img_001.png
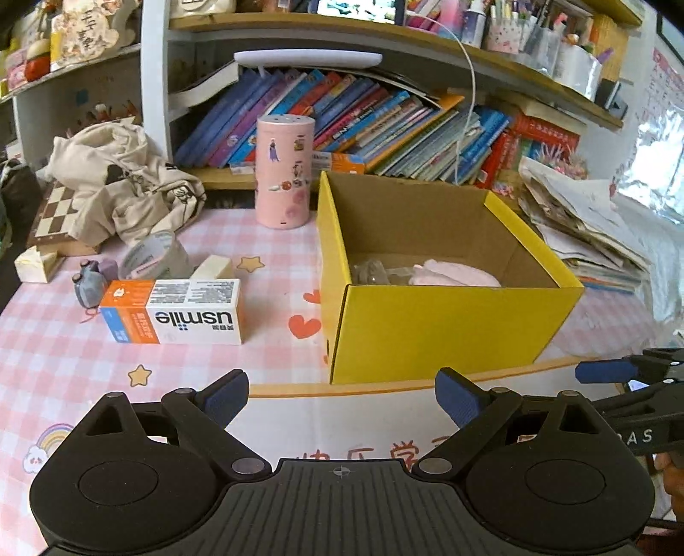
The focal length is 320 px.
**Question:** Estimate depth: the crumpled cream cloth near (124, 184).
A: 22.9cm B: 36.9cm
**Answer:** B

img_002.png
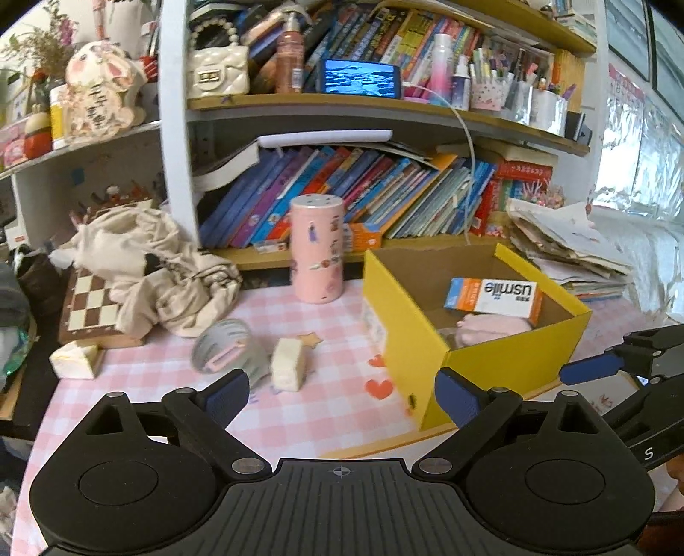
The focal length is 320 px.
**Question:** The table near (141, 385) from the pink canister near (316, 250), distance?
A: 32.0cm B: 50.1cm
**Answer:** A

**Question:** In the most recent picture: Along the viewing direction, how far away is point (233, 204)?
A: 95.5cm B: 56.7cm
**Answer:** B

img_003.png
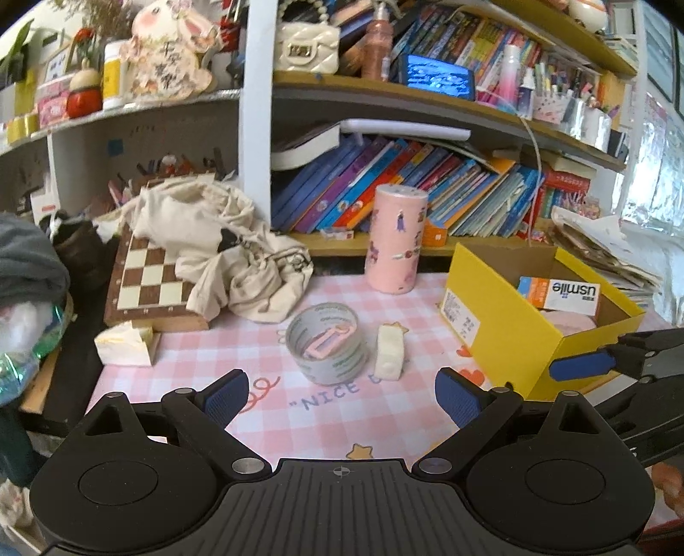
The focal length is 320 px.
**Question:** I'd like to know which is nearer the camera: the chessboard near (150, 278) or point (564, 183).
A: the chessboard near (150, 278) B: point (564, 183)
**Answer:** A

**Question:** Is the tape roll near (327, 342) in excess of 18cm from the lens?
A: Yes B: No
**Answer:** A

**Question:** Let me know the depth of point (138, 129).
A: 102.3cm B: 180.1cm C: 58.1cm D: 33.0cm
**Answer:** C

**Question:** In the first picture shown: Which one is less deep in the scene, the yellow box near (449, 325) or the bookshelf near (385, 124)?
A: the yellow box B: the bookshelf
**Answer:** A

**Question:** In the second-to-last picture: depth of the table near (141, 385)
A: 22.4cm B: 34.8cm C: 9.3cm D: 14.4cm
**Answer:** B

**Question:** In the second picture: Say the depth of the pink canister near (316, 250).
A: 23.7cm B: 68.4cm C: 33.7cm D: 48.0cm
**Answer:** D

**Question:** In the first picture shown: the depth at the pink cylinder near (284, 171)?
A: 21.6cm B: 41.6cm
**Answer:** B

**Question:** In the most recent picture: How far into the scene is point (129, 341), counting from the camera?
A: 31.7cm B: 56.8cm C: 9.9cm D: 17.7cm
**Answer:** A

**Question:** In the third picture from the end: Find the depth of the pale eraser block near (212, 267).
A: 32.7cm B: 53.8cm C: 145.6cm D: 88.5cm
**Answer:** A

